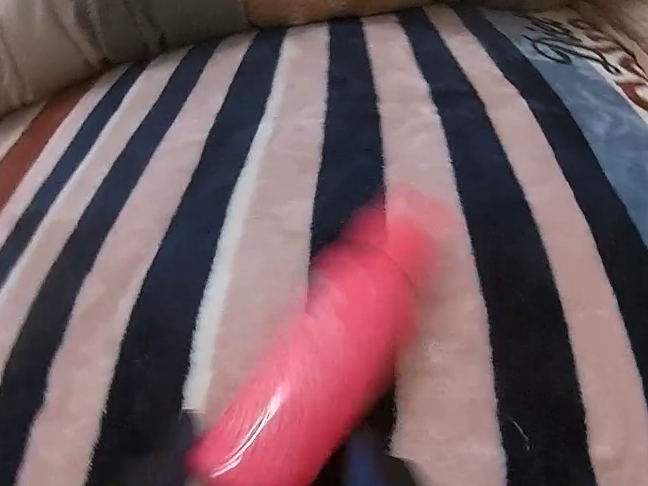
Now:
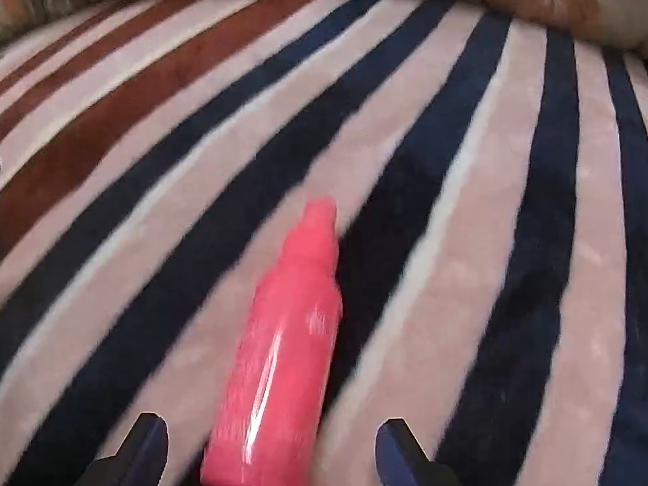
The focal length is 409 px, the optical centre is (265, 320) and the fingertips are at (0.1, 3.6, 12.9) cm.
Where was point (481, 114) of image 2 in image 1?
[243, 189]
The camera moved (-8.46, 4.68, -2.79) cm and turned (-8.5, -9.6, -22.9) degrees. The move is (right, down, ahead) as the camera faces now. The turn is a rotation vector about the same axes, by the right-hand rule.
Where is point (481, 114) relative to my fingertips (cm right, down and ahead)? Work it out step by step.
Match in image 1: (243, 189)
Lens distortion: too large to triangulate
Depth by eye ≈ 20.5 cm
Right of the camera ≈ 13.5 cm
Down from the camera ≈ -12.9 cm
From the fingertips = (right, down, depth) − fingertips = (13.5, -12.9, 20.5) − (0.1, 3.6, 12.9) = (13.4, -16.5, 7.6) cm
Between the fingers? no
